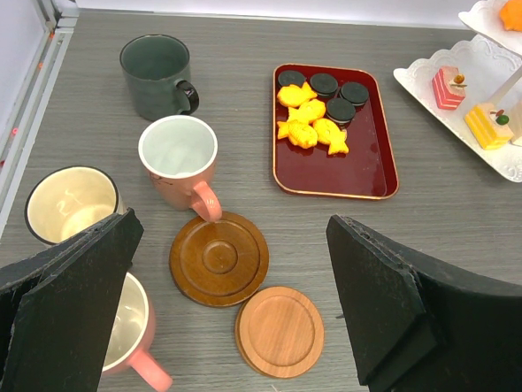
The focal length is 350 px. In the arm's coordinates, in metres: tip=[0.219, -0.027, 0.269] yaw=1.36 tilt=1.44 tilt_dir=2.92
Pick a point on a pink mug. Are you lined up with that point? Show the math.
Pink mug: at (179, 143)
Going straight down, the gripper lands at: (220, 328)
Gap right in the image ≈ -0.052 m
Gap up in the image ≈ 0.191 m
Image right, in the arm's axes = (cos(yaw), sin(yaw)) = (cos(1.36), sin(1.36)) = (0.209, 0.978)
Image up, in the arm's axes = (-sin(yaw), cos(yaw)) = (-0.978, 0.209)
Move = gap right · image right + gap up · image up = -0.052 · (0.209, 0.978) + 0.191 · (-0.978, 0.209) = (-0.198, -0.011) m
Goal = tip + move = (0.219, -0.027) + (-0.198, -0.011) = (0.021, -0.038) m
Distance to move = √((-0.198)² + (-0.011)²) = 0.198 m
Lined up (within 0.02 m)? 0.198 ≥ 0.02, so no
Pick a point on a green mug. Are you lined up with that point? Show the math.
Green mug: at (155, 60)
Going straight down, the gripper lands at: (220, 328)
Gap right in the image ≈ -0.099 m
Gap up in the image ≈ 0.345 m
Image right, in the arm's axes = (cos(yaw), sin(yaw)) = (cos(1.36), sin(1.36)) = (0.209, 0.978)
Image up, in the arm's axes = (-sin(yaw), cos(yaw)) = (-0.978, 0.209)
Move = gap right · image right + gap up · image up = -0.099 · (0.209, 0.978) + 0.345 · (-0.978, 0.209) = (-0.358, -0.025) m
Goal = tip + move = (0.219, -0.027) + (-0.358, -0.025) = (-0.139, -0.052) m
Distance to move = √((-0.358)² + (-0.025)²) = 0.359 m
Lined up (within 0.02 m)? 0.359 ≥ 0.02, so no
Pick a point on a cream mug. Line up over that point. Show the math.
Cream mug: at (72, 197)
Going straight down, the gripper lands at: (220, 328)
Gap right in the image ≈ -0.164 m
Gap up in the image ≈ 0.125 m
Image right, in the arm's axes = (cos(yaw), sin(yaw)) = (cos(1.36), sin(1.36)) = (0.209, 0.978)
Image up, in the arm's axes = (-sin(yaw), cos(yaw)) = (-0.978, 0.209)
Move = gap right · image right + gap up · image up = -0.164 · (0.209, 0.978) + 0.125 · (-0.978, 0.209) = (-0.157, -0.134) m
Goal = tip + move = (0.219, -0.027) + (-0.157, -0.134) = (0.062, -0.161) m
Distance to move = √((-0.157)² + (-0.134)²) = 0.206 m
Lined up to begin with (within 0.02 m)? 0.206 ≥ 0.02, so no
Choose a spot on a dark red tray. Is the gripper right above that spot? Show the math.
Dark red tray: at (359, 174)
Going straight down, the gripper lands at: (220, 328)
Gap right in the image ≈ 0.187 m
Gap up in the image ≈ 0.196 m
Image right, in the arm's axes = (cos(yaw), sin(yaw)) = (cos(1.36), sin(1.36)) = (0.209, 0.978)
Image up, in the arm's axes = (-sin(yaw), cos(yaw)) = (-0.978, 0.209)
Move = gap right · image right + gap up · image up = 0.187 · (0.209, 0.978) + 0.196 · (-0.978, 0.209) = (-0.153, 0.224) m
Goal = tip + move = (0.219, -0.027) + (-0.153, 0.224) = (0.066, 0.197) m
Distance to move = √((-0.153)² + 0.224²) = 0.271 m
Lined up (within 0.02 m)? 0.271 ≥ 0.02, so no
